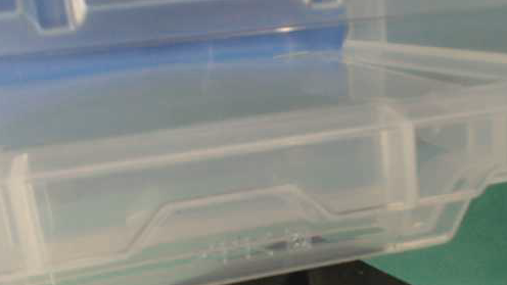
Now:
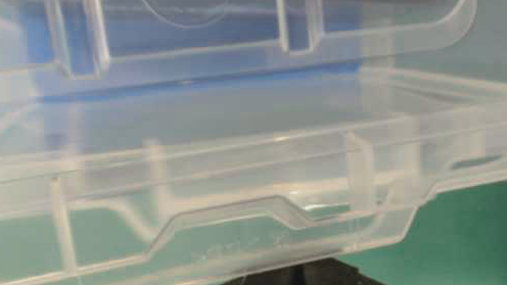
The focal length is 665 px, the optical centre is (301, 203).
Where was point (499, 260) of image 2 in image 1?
out of view
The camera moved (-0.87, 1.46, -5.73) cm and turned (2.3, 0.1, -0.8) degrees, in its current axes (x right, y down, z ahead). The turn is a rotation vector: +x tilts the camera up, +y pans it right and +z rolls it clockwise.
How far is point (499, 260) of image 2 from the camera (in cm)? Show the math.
In image 1: out of view, so can't triangulate
Estimated depth: about 38.2 cm
